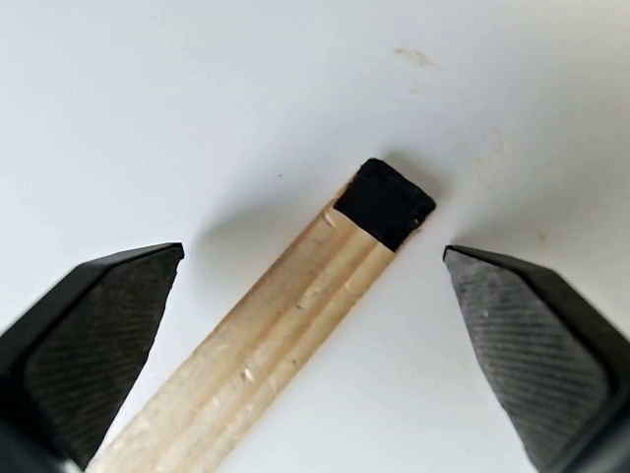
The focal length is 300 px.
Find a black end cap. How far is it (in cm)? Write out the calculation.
Position in the image: (384, 202)
Opposite edges: (353, 180), (416, 227)
Size in pixels = √((416 − 353)² + (227 − 180)²) = 79 px
Physical size ≈ 2.5 cm
Depth = focal length × physical size / size in pixels = 300 × 2.5 / 79 = 9.5 cm
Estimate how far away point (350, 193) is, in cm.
9.7
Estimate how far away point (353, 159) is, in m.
0.104
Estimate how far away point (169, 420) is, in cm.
9.3
